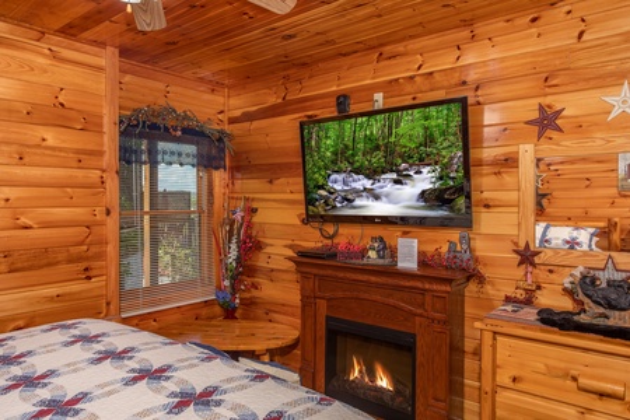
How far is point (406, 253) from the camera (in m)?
2.832
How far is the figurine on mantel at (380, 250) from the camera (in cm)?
299.6
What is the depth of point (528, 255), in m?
2.521
